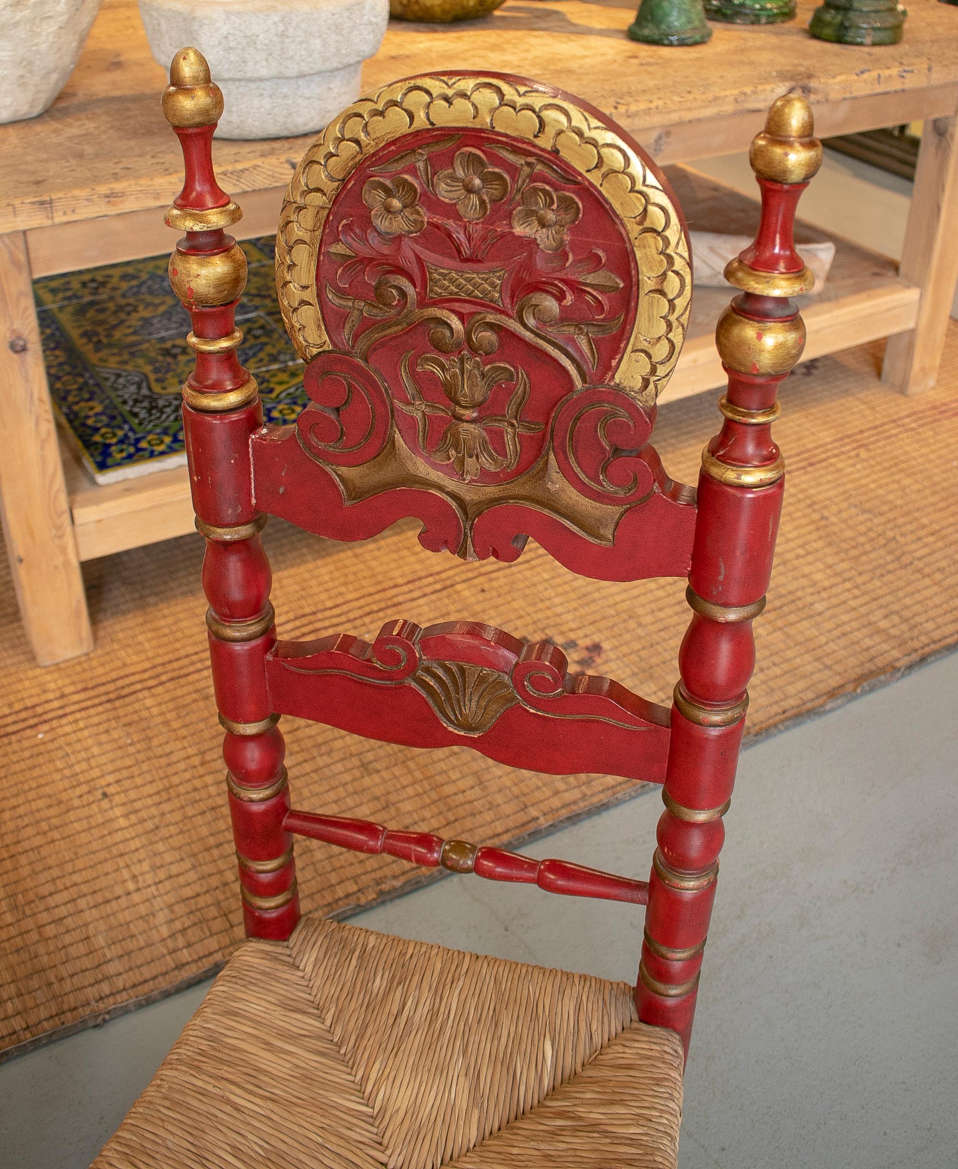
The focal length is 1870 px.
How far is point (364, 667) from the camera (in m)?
1.427
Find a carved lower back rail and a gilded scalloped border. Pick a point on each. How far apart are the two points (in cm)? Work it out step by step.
Carved lower back rail: at (472, 698), depth: about 140.1 cm
Gilded scalloped border: at (518, 123), depth: about 116.0 cm
Offset in the image plane: about 37.3 cm
Depth offset = 140.1 - 116.0 = 24.1 cm
Total distance = sqrt(offset in the image plane^2 + depth offset^2) = sqrt(37.3^2 + 24.1^2) = 44.4 cm
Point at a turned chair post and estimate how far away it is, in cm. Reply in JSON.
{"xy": [728, 570], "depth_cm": 128.4}
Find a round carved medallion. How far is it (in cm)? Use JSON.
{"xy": [483, 261], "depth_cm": 122.2}
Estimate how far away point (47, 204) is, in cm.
207.9
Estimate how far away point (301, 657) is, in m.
1.444
